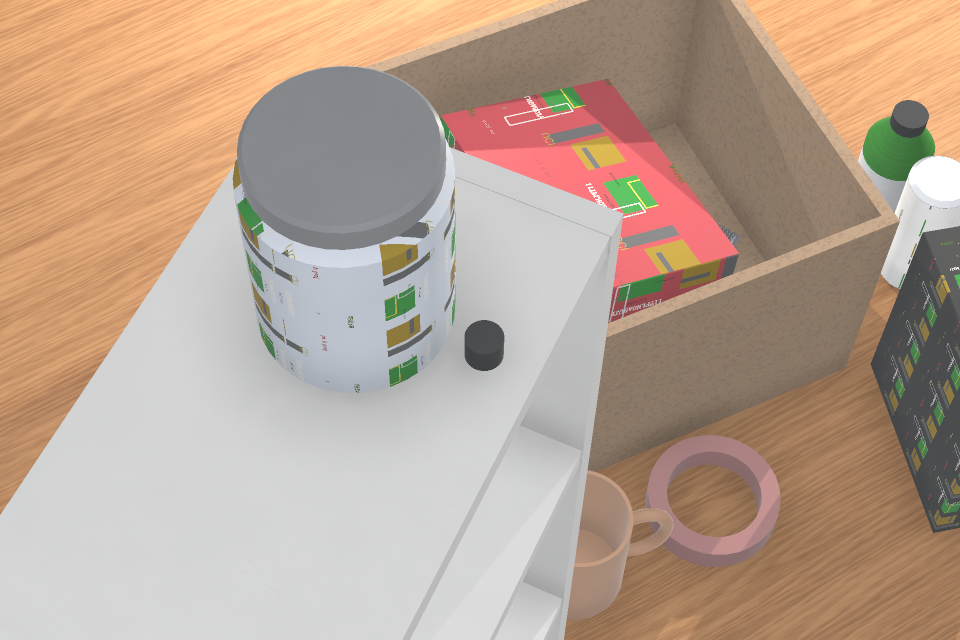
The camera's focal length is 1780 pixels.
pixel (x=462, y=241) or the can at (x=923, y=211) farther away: the can at (x=923, y=211)
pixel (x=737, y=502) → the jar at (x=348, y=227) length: 0.853 meters
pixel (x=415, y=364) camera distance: 0.750 meters
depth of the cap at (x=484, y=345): 0.755 meters
